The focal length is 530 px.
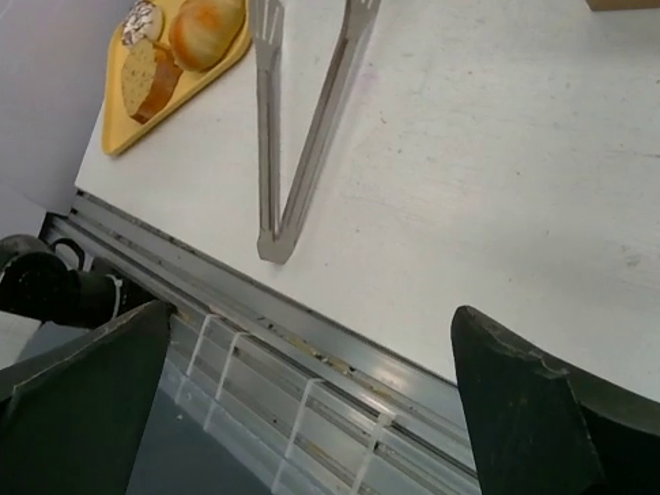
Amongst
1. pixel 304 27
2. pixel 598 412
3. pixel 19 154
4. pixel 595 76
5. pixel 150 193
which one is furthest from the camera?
pixel 19 154

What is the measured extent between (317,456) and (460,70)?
0.29 metres

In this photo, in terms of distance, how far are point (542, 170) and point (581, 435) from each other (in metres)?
0.27

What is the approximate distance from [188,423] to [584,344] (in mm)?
355

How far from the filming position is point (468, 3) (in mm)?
382

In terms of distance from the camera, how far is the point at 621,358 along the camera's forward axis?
26.6 cm

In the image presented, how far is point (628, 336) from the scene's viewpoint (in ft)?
0.87

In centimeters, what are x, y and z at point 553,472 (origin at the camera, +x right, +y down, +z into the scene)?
(3.6, 3.6, 8.5)

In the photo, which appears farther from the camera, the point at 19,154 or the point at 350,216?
the point at 19,154

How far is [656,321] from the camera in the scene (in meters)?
0.26

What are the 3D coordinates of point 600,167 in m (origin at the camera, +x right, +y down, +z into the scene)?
(0.151, -0.044, 0.295)

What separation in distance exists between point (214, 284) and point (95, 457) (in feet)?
1.38

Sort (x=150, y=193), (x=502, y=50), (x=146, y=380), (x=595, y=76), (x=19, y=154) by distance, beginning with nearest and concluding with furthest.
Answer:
(x=146, y=380) < (x=595, y=76) < (x=502, y=50) < (x=150, y=193) < (x=19, y=154)

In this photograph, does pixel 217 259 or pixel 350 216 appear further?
pixel 217 259

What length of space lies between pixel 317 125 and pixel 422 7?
0.12 m

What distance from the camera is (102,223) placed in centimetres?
72.2

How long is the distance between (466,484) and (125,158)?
1.922 ft

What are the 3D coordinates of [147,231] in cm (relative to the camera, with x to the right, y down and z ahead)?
(-21.5, -1.8, 62.8)

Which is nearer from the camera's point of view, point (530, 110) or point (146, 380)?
point (146, 380)

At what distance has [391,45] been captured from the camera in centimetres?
42.4

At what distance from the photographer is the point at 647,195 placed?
27.6 centimetres

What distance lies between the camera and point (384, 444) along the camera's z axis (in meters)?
0.35

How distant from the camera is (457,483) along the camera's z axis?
31.0cm
